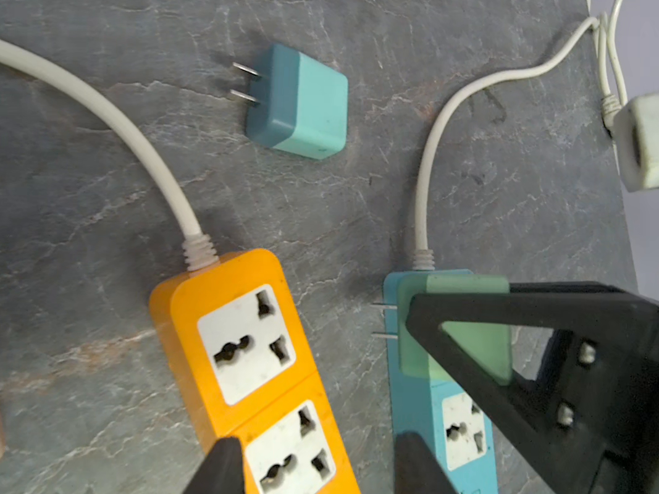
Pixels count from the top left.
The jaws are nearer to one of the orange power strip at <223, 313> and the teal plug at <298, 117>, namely the orange power strip.
